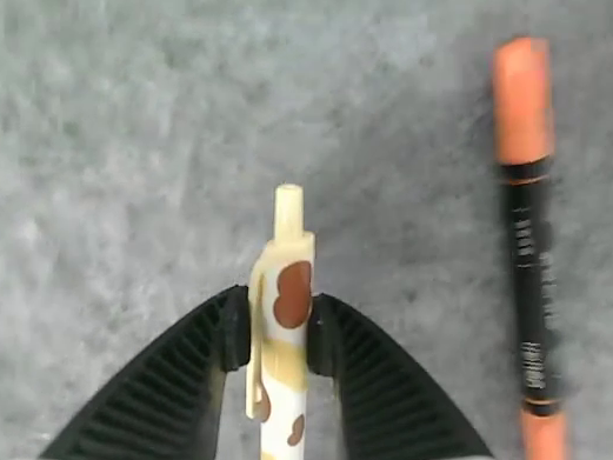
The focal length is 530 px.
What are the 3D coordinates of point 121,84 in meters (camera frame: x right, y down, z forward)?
(-0.043, -0.034, 0.123)

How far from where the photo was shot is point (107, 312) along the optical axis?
0.15m

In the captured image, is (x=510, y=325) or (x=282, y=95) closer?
(x=282, y=95)

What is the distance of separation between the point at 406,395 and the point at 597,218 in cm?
7.9

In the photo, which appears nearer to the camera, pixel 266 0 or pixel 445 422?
pixel 445 422

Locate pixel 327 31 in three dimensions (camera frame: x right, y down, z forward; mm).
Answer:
(5, -45, 119)

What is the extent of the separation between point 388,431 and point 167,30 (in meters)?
0.10

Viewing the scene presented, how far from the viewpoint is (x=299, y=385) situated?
0.416 ft

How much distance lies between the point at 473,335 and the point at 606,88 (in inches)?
2.88

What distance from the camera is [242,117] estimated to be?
0.13 metres

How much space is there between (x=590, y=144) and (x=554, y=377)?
0.06 metres

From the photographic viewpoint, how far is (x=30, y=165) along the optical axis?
0.428ft

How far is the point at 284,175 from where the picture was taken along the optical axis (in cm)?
13.2

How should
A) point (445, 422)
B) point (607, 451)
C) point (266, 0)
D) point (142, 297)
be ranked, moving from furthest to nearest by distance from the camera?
point (607, 451) > point (142, 297) > point (266, 0) > point (445, 422)

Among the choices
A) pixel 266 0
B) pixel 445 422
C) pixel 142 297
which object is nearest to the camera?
pixel 445 422

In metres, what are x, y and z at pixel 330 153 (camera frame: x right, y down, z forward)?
(0.006, -0.019, 0.130)

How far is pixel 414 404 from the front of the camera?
0.09 metres

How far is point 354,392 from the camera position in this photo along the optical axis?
9.7 centimetres

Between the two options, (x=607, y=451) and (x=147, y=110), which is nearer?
(x=147, y=110)

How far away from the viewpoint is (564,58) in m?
0.12

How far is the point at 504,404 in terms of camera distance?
0.16 m

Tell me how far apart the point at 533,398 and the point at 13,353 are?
14.6 cm

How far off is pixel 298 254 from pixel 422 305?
0.05m
